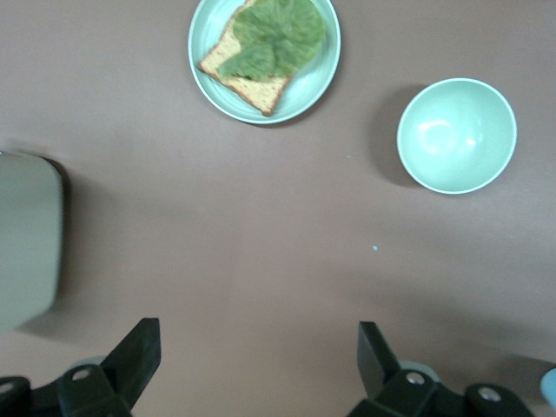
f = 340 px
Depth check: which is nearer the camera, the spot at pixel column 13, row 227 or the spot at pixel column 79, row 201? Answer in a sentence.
The nearer one is the spot at pixel column 13, row 227.
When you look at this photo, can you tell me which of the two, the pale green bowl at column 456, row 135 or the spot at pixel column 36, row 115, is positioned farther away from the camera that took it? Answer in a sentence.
The spot at pixel column 36, row 115 is farther.
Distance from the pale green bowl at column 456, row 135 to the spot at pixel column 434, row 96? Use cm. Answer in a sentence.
The distance is about 6 cm.
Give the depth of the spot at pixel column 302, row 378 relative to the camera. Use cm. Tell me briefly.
Roughly 51 cm.
